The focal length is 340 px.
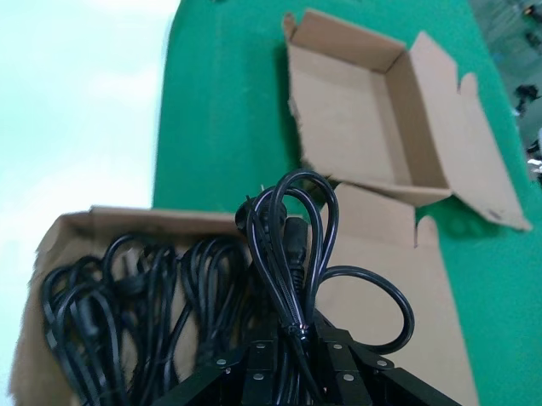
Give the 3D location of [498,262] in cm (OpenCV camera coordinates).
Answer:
(32.9, 8.6, 47.7)

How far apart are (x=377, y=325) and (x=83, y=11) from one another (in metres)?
0.461

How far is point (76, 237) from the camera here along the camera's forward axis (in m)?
0.270

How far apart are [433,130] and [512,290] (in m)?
0.254

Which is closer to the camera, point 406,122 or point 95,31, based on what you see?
point 95,31

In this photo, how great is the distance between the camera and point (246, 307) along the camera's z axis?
285mm

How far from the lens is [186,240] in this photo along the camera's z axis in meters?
0.296

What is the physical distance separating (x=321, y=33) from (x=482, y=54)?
464 millimetres

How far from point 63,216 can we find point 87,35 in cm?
22.9

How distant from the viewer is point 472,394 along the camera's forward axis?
14.44 inches

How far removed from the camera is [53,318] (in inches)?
8.84

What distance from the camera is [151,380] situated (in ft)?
0.801

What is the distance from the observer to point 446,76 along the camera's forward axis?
1.891ft

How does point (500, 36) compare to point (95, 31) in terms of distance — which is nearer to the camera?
point (95, 31)

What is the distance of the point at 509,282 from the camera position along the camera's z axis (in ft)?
1.545

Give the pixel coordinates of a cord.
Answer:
(291, 245)

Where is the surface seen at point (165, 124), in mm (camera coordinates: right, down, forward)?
(-112, -84, 356)

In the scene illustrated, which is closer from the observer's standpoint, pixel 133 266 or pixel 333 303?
pixel 133 266
